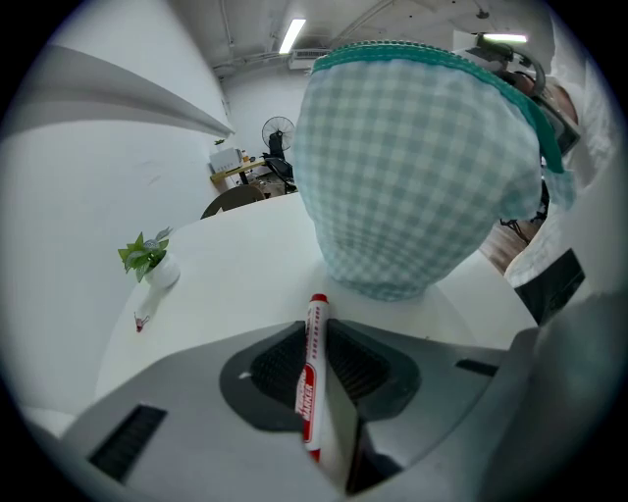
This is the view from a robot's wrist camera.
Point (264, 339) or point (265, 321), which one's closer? point (264, 339)
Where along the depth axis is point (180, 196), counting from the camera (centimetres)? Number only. 74.1
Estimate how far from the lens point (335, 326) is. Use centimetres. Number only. 10.1
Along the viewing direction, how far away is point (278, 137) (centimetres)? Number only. 282.2
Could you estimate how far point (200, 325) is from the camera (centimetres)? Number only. 12.8
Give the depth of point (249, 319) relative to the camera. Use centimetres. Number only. 12.8
